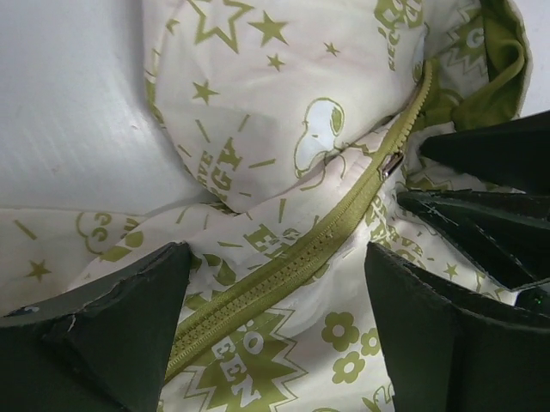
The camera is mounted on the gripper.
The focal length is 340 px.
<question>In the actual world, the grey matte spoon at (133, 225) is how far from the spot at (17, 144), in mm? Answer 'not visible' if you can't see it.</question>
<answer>not visible</answer>
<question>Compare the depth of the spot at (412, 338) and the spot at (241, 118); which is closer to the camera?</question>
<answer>the spot at (412, 338)</answer>
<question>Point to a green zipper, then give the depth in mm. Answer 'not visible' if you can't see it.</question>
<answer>(301, 257), 140 mm</answer>
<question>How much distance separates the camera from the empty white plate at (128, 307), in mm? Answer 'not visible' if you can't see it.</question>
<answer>not visible</answer>
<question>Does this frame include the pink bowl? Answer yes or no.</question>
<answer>no</answer>
